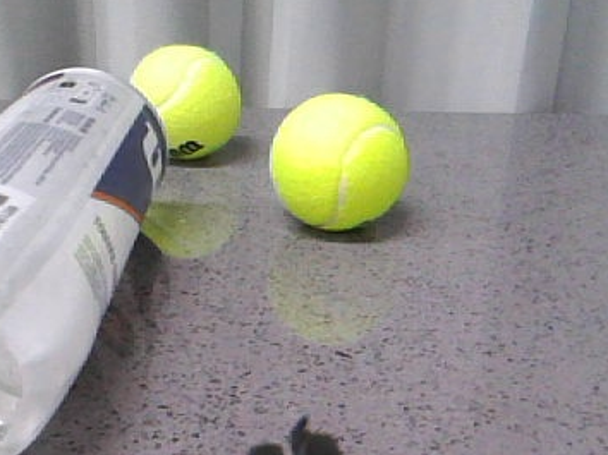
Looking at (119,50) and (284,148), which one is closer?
(284,148)

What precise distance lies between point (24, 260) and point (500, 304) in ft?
0.666

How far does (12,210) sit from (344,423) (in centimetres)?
12.3

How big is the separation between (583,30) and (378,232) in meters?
0.326

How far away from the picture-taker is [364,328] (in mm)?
332

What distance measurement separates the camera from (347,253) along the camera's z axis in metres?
0.399

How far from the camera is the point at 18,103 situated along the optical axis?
12.66 inches

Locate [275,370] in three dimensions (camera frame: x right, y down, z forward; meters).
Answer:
(-0.010, 0.051, 0.300)

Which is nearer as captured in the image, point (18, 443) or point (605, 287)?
point (18, 443)

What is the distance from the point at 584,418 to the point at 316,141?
6.87 inches

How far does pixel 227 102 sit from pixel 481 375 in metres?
0.263

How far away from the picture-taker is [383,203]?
1.331 feet

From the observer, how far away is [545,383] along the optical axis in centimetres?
30.2

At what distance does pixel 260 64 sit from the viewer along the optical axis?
0.666 meters

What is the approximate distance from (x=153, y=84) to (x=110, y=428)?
0.890ft

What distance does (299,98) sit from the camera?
0.656m

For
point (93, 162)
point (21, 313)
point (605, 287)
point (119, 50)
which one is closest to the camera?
point (21, 313)

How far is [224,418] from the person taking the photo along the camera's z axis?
271 millimetres

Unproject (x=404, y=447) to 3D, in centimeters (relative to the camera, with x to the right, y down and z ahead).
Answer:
(3.1, 6.9, 26.2)

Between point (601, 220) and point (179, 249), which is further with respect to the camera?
point (601, 220)

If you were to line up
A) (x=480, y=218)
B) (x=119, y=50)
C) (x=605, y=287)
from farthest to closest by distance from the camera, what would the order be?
(x=119, y=50), (x=480, y=218), (x=605, y=287)

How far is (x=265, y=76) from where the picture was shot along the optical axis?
0.667 meters

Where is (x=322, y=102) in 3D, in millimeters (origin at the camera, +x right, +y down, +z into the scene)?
(8, -60, 407)
